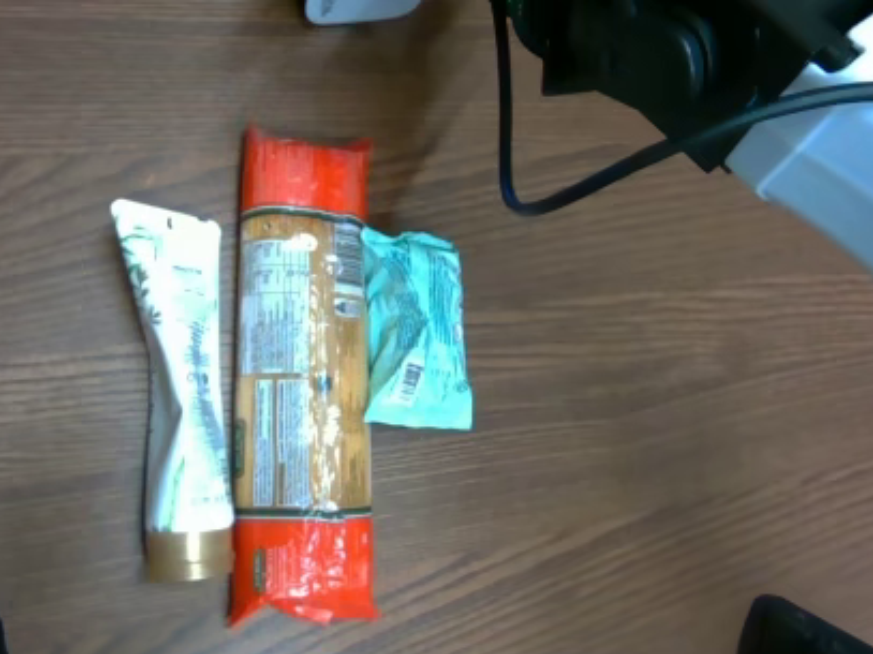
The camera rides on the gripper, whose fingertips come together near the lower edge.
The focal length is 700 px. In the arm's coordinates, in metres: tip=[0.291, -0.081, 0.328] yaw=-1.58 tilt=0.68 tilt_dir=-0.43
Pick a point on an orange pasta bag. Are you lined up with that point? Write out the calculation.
Orange pasta bag: pixel (301, 432)
Spot straight below the gripper: (183, 528)
Offset right in the image: about 0.066 m
Offset up in the image: about 0.054 m
Image right, in the arm's axes = (cos(yaw), sin(yaw)) = (cos(-1.58), sin(-1.58)) = (-0.009, -1.000)
Image up, in the arm's axes = (-sin(yaw), cos(yaw)) = (1.000, -0.009)
Move = offset right * image right + offset up * image up = 0.066 * (-0.009, -1.000) + 0.054 * (1.000, -0.009) = (0.053, -0.066) m
Goal = tip + move = (0.291, -0.081) + (0.053, -0.066) = (0.344, -0.147) m
Distance to move = sqrt(0.053^2 + (-0.066)^2) = 0.085 m
Lined up (within 0.02 m)? 0.085 >= 0.02, so no
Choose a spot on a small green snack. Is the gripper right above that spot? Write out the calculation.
Small green snack: pixel (421, 382)
Spot straight below the gripper: (183, 528)
Offset right in the image: about 0.142 m
Offset up in the image: about 0.088 m
Image right, in the arm's axes = (cos(yaw), sin(yaw)) = (cos(-1.58), sin(-1.58)) = (-0.009, -1.000)
Image up, in the arm's axes = (-sin(yaw), cos(yaw)) = (1.000, -0.009)
Move = offset right * image right + offset up * image up = 0.142 * (-0.009, -1.000) + 0.088 * (1.000, -0.009) = (0.087, -0.143) m
Goal = tip + move = (0.291, -0.081) + (0.087, -0.143) = (0.378, -0.224) m
Distance to move = sqrt(0.087^2 + (-0.143)^2) = 0.167 m
Lined up (within 0.02 m)? 0.167 >= 0.02, so no
